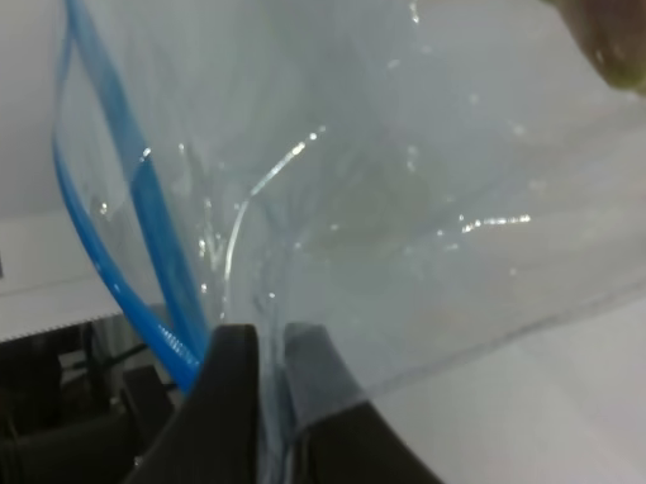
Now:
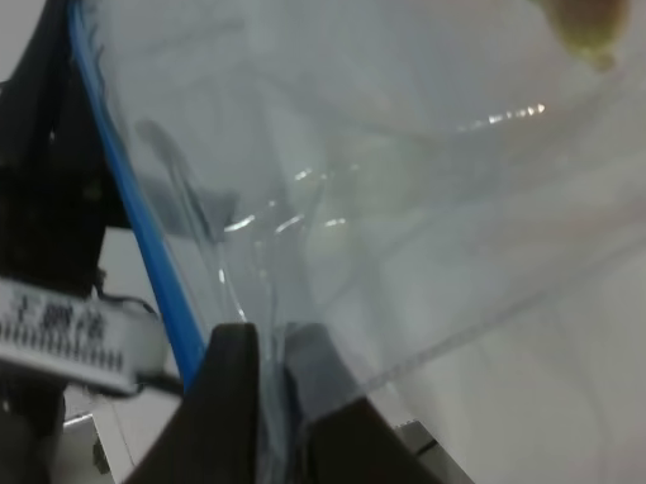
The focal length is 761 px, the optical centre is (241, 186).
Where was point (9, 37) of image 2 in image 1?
out of view
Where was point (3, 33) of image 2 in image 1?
out of view
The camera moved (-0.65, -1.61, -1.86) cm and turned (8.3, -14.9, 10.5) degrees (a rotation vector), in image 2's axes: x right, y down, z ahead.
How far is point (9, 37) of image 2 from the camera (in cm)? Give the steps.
Same point in image 1: out of view, so can't triangulate
Depth by eye: about 66.8 cm
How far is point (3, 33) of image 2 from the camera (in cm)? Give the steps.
Same point in image 1: out of view, so can't triangulate
Depth by eye: about 66.5 cm
